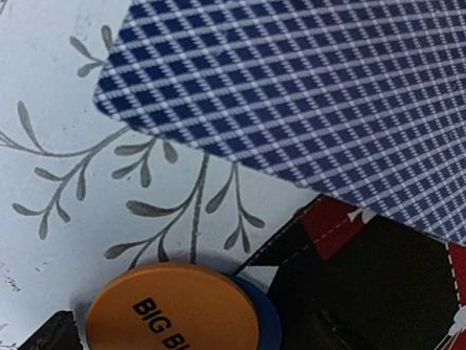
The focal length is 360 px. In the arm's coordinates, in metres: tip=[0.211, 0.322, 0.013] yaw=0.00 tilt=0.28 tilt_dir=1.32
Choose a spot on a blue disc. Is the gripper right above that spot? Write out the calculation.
Blue disc: pixel (266, 313)
Spot straight below the gripper: (192, 329)
Error right in the picture ≈ 0.021 m
Error up in the picture ≈ 0.004 m
Picture right, in the arm's axes = (cos(yaw), sin(yaw)) = (cos(0.00), sin(0.00)) = (1.000, 0.000)
Picture up, in the arm's axes = (-sin(yaw), cos(yaw)) = (0.000, 1.000)
Move = error right * picture right + error up * picture up = 0.021 * (1.000, 0.000) + 0.004 * (0.000, 1.000) = (0.021, 0.004) m
Goal = tip + move = (0.211, 0.322) + (0.021, 0.004) = (0.232, 0.326) m
Length of the move = sqrt(0.021^2 + 0.004^2) = 0.021 m
Lined up (within 0.02 m)? 0.021 >= 0.02, so no
